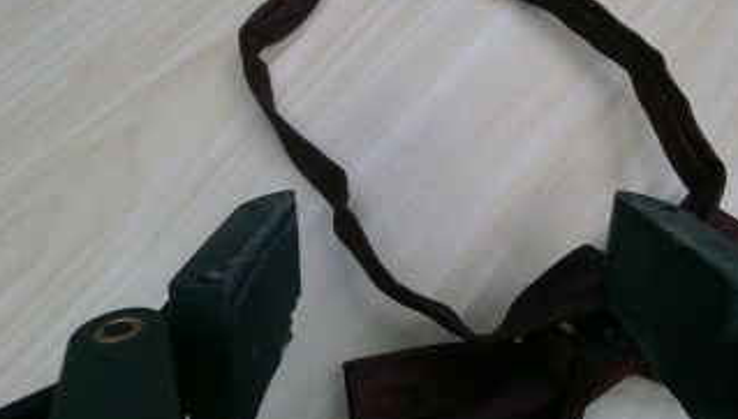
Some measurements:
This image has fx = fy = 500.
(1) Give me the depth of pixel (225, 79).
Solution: It's about 17.1 cm away.
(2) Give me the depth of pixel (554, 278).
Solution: It's about 13.2 cm away.
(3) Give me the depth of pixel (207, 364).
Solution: It's about 7.2 cm away.
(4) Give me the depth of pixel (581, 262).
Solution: It's about 12.9 cm away.
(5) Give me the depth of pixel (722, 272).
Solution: It's about 6.4 cm away.
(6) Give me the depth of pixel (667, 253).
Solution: It's about 7.6 cm away.
